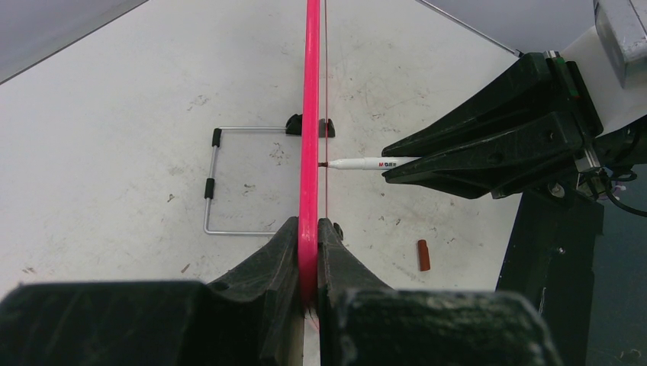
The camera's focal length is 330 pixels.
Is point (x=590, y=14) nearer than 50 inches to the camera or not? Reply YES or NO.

YES.

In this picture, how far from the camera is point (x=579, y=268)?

18.7 inches.

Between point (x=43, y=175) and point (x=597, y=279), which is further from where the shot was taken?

Point (x=597, y=279).

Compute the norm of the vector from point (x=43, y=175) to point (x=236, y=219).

9.3 inches.

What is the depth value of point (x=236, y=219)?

16.2 inches.

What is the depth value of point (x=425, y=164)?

9.3 inches.

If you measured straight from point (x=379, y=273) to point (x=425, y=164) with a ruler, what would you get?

8.6 inches.

